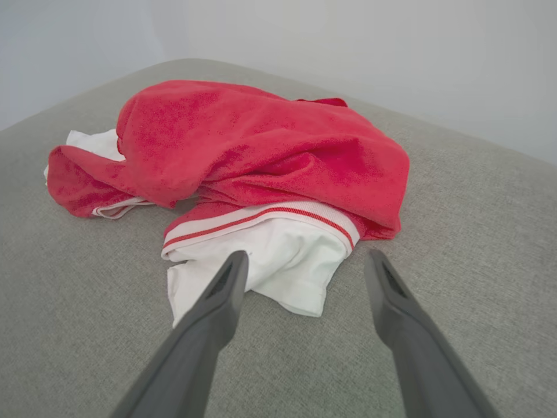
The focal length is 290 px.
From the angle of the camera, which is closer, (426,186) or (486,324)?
(486,324)

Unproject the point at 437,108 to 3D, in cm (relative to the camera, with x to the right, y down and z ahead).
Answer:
(26.8, -17.0, 46.8)

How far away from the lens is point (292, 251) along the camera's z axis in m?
0.168

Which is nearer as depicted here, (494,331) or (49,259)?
(494,331)

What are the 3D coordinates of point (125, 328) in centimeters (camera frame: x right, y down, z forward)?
(-10.1, 7.9, 19.7)

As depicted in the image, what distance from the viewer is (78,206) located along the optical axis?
0.865 ft

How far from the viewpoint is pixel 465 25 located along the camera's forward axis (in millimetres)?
378

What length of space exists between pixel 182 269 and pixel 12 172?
27.8 cm

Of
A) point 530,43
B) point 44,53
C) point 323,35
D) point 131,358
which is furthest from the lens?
point 44,53

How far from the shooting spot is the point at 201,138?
19.5 centimetres

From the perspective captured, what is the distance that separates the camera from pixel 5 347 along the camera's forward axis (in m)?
0.209

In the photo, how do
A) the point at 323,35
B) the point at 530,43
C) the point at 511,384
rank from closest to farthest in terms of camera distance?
the point at 511,384
the point at 530,43
the point at 323,35

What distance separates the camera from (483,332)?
6.37 inches

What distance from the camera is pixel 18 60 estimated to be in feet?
2.312

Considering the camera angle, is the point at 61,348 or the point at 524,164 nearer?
the point at 61,348

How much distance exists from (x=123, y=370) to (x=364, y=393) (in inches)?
5.67

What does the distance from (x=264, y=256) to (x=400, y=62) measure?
449 millimetres

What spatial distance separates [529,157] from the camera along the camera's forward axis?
282 mm

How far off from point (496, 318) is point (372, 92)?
0.455 m

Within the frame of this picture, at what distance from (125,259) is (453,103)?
0.503 m

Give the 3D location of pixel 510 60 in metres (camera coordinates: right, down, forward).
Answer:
(0.321, -0.207, 0.369)

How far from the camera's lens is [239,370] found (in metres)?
0.169

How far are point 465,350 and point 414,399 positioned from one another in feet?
0.421
